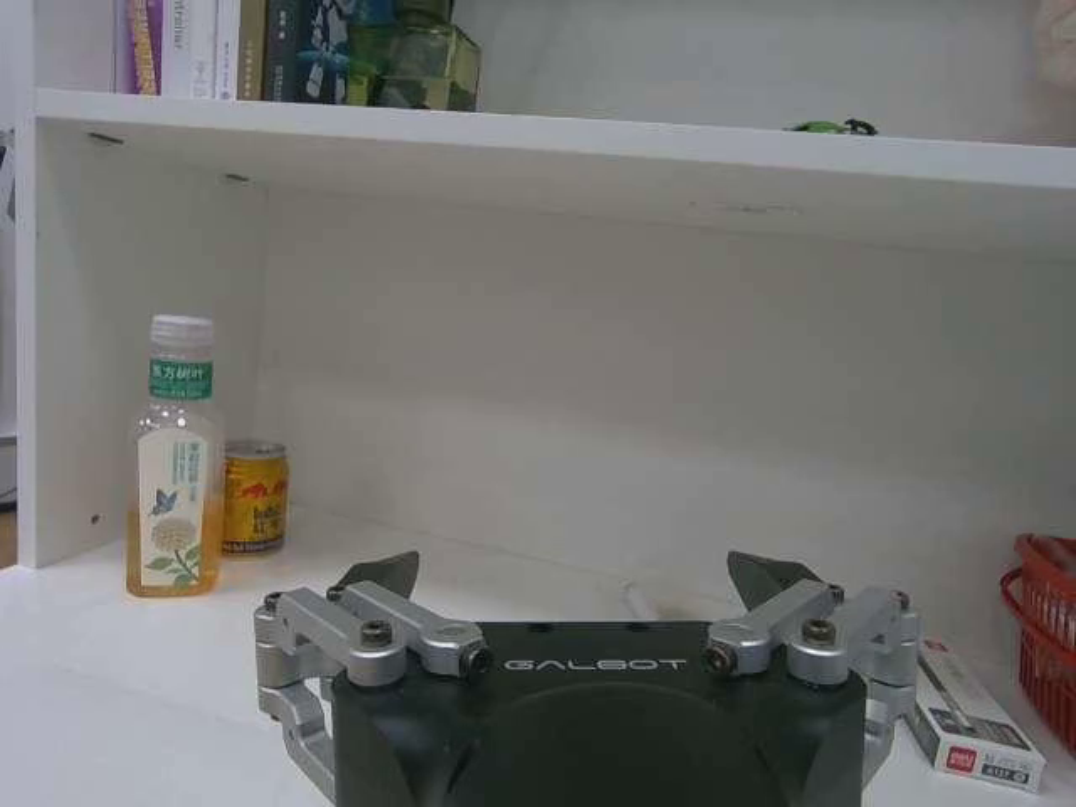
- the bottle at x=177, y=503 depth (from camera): 0.468m
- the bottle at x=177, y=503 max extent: 0.202m
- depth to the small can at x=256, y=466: 0.547m
